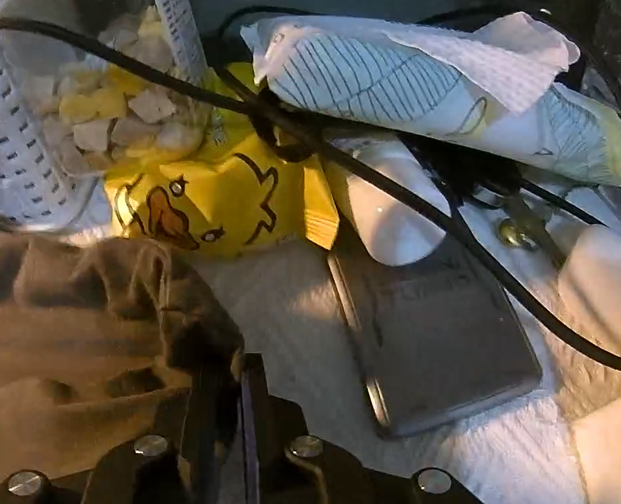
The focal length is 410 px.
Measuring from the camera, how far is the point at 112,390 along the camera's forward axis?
11.2 centimetres

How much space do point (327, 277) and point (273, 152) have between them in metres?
0.051

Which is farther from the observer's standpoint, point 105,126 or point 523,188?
point 523,188

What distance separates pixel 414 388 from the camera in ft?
0.407

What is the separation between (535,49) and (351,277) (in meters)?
0.103

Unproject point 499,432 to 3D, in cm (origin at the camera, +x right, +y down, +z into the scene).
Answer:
(6.5, 5.8, 11.7)

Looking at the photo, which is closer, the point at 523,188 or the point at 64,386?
the point at 64,386

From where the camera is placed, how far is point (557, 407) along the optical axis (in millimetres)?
120

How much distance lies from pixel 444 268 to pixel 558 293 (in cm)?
5.2

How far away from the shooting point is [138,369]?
4.67 inches

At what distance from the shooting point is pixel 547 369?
0.128m

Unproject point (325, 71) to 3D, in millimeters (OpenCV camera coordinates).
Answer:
(6, -49, 106)

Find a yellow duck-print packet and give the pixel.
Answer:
(208, 201)

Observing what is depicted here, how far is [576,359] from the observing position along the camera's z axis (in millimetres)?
128

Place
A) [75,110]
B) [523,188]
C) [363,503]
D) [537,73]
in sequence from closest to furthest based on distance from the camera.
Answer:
[363,503], [537,73], [75,110], [523,188]

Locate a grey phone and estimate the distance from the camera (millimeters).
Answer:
[435,341], 133 millimeters

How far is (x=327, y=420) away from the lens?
0.122 meters

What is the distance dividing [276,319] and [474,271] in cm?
7.7

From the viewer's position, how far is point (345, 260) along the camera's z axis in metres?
0.151
